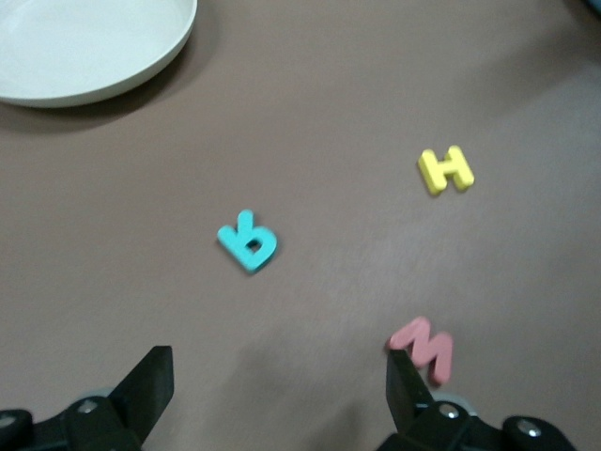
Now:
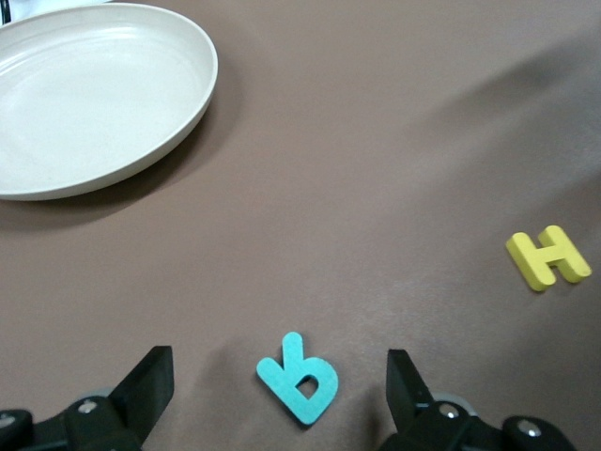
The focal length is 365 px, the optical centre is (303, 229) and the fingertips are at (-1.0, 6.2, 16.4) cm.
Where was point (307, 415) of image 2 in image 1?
[252, 263]
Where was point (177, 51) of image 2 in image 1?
out of view
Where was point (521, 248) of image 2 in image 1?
[427, 162]
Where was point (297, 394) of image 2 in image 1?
[245, 249]
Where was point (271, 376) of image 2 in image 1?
[228, 238]
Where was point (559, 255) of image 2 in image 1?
[453, 167]
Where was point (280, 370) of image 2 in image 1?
[234, 234]
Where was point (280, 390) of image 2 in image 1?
[233, 246]
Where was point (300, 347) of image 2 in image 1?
[251, 220]
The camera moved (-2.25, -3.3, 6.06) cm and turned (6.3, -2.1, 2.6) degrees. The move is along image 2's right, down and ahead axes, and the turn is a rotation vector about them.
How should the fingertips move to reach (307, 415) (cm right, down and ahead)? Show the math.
In image 1: (252, 263)
Lens distortion: small
Without the rotation = (252, 263) rotated by (-6.3, 2.1, -2.6) degrees = (267, 306)
Shift in y = 306 − 415 = -109 px
Pixels from centre = 306 − 229 = 77 px
Depth = (focal length × move down − pixels from centre × move ahead) / shift = (365 × (-3.3) − 77 × 6.06) / (-109) = (-1204.5 − 466.62) / (-109) = -1671.12 / (-109) = 15.3 cm
Right of the camera = (x − centre x) × depth / focal length = (307 − 303) × 15.3 / 365 = 0.2 cm
Down from the camera = (y − centre y) × depth / focal length = (415 − 229) × 15.3 / 365 = 7.8 cm
Offset = (right, down, depth) − fingertips = (0.2, 7.8, 15.3) − (-1.0, 6.2, 16.4) = (1.2, 1.6, -1.1) cm
Between the fingers? maybe
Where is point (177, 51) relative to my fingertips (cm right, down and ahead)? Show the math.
In image 1: out of view, so can't triangulate
Estimated depth ≈ 28.6 cm
Right of the camera ≈ -9.9 cm
Down from the camera ≈ -14.1 cm
Offset = (right, down, depth) − fingertips = (-9.9, -14.1, 28.6) − (-1.0, 6.2, 16.4) = (-8.9, -20.3, 12.2) cm
Between the fingers? no
